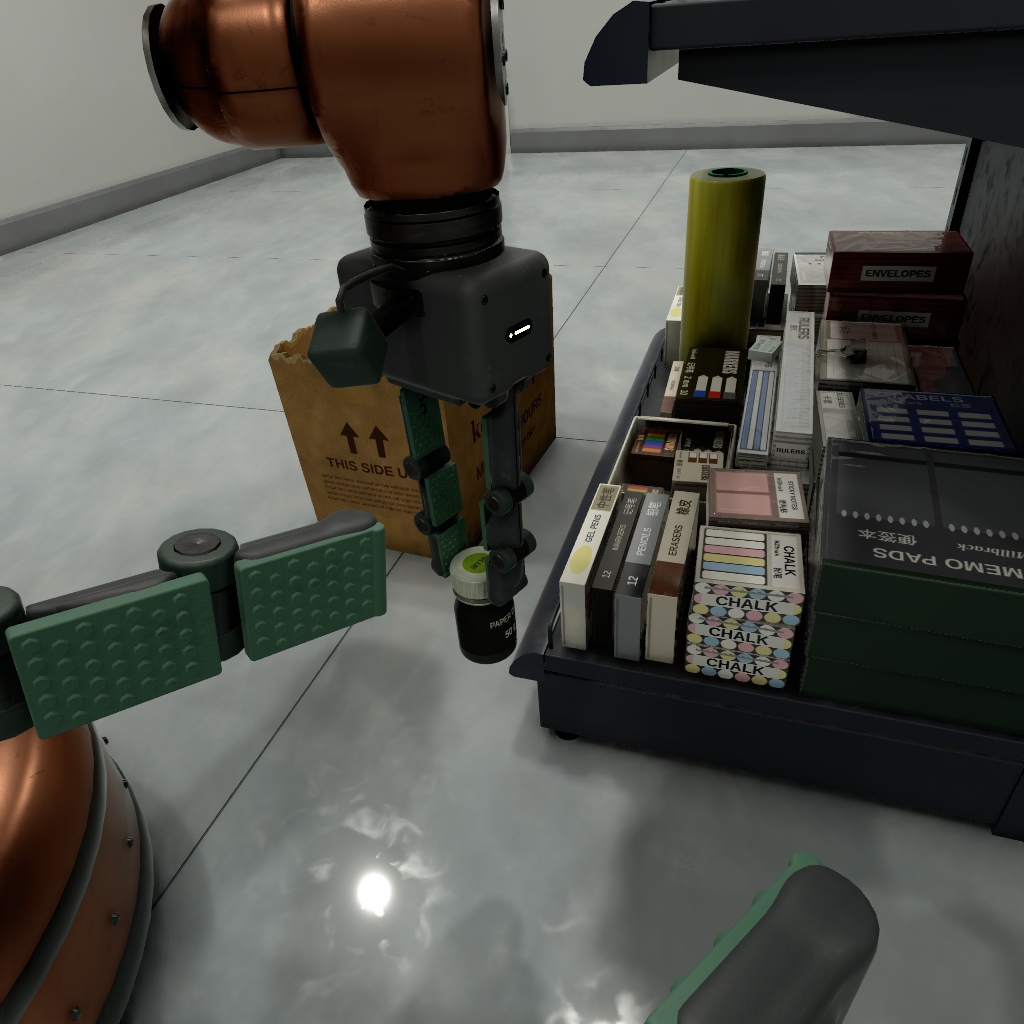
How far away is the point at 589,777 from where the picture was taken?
676mm

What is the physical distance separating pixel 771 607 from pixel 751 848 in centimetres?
20.9

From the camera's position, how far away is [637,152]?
127.66 inches

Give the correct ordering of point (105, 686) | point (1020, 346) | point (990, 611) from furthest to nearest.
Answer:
1. point (1020, 346)
2. point (990, 611)
3. point (105, 686)

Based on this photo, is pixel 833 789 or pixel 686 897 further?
pixel 833 789

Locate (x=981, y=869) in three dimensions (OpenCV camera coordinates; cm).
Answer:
(36.7, 27.9, 58.3)

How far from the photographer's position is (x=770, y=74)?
0.38 meters

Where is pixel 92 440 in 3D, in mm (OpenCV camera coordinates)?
(-736, -125, 1309)

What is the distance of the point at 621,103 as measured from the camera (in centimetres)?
320.5

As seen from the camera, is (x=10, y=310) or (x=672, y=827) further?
(x=10, y=310)

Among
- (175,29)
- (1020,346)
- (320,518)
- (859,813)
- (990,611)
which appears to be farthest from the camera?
(320,518)

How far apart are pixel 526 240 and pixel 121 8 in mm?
1993

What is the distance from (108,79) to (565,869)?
10.890 ft

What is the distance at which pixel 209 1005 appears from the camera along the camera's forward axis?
54.1 centimetres

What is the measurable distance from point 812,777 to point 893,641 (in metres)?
0.17

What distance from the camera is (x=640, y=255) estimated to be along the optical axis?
1.99 m

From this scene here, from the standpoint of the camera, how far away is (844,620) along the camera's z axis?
0.54 metres

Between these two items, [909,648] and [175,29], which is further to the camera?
[909,648]

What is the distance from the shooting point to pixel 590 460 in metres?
1.14

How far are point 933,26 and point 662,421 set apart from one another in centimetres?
54.9

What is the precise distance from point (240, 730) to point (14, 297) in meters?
1.91

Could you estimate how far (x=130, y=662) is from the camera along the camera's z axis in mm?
143

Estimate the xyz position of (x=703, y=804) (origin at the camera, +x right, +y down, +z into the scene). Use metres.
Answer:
(0.166, 0.253, 0.646)
